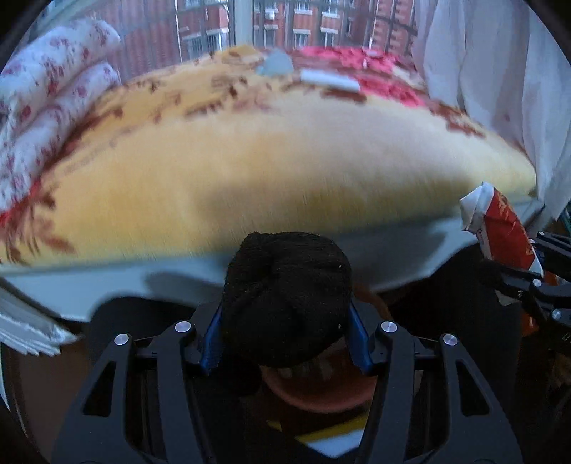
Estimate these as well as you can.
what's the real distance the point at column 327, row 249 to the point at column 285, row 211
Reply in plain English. Measured in 3D, the distance from the point at column 327, row 249 to the point at column 285, row 211 is 3.0 inches.
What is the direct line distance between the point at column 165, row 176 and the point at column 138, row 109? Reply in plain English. The point at column 138, row 109 lies at a distance from the point at column 165, row 176 of about 11.0 inches.
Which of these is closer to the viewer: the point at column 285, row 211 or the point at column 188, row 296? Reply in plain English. Between the point at column 285, row 211 and the point at column 188, row 296, the one closer to the camera is the point at column 285, row 211.
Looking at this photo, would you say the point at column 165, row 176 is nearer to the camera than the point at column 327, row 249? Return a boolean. false
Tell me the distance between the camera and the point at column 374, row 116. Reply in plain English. Relative to the camera, the point at column 374, row 116 sits at a depth of 10.9 inches.
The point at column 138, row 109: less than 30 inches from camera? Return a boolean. true
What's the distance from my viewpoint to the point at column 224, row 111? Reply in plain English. The point at column 224, row 111 lies at roughly 10.4 inches from the camera.
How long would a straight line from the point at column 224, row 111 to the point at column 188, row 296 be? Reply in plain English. The segment joining the point at column 224, row 111 and the point at column 188, row 296 has a length of 12.0 inches.
